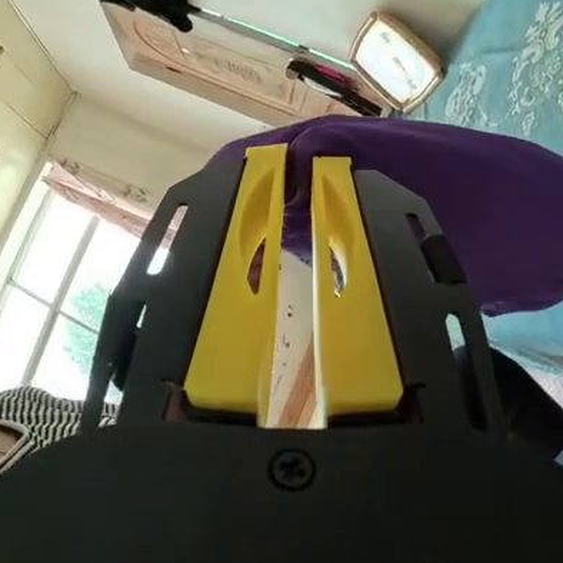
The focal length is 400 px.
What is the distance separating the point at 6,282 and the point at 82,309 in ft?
2.58

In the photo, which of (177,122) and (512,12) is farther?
(177,122)

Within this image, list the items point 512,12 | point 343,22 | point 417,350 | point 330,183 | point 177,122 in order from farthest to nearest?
point 177,122 → point 343,22 → point 512,12 → point 330,183 → point 417,350

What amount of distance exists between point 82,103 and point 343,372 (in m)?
3.50

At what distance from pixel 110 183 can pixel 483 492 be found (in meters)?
3.14

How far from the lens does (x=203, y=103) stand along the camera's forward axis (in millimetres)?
2102

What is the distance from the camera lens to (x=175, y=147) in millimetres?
2820

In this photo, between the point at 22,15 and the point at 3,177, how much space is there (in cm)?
125.7

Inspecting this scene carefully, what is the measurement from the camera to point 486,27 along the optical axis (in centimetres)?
70.7

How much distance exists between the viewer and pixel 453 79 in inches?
34.19

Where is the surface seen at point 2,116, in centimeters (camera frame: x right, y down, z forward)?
(-191.9, -97.8, 217.9)

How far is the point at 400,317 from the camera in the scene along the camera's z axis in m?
0.08

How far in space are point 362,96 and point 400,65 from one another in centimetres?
31.0

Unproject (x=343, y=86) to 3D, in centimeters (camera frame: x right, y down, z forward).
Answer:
(23.0, -70.1, 133.2)

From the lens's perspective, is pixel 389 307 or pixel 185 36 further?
pixel 185 36

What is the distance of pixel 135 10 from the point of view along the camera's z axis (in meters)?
1.35

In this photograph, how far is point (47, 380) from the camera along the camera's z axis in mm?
3073

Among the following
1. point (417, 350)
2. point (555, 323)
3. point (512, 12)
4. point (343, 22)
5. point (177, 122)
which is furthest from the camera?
point (177, 122)

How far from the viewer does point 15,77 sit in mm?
2077

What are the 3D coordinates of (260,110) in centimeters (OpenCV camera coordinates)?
(-11.8, -90.3, 201.1)

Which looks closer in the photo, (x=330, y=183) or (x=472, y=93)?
(x=330, y=183)

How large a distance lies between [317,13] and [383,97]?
358mm

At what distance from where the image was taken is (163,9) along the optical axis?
117.8 cm
